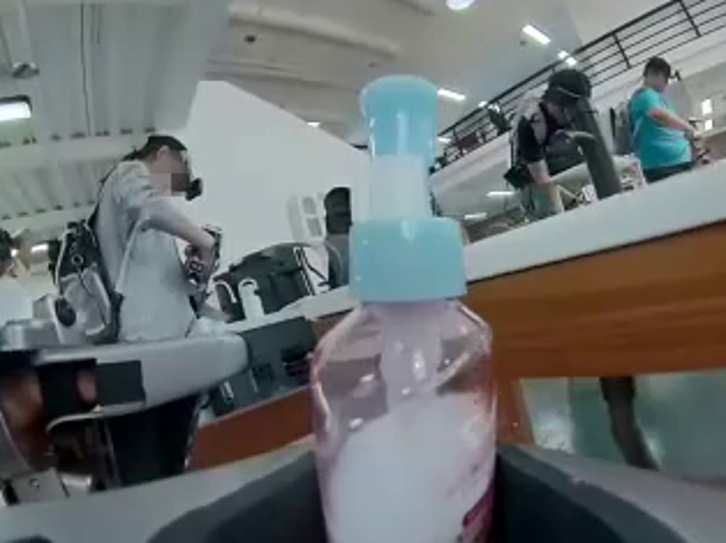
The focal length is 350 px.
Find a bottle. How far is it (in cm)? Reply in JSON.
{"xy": [401, 377], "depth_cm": 7.2}
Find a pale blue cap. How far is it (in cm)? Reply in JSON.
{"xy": [405, 253], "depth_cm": 7.5}
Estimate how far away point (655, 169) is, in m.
2.15
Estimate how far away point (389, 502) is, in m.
0.07
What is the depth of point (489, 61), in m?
7.26
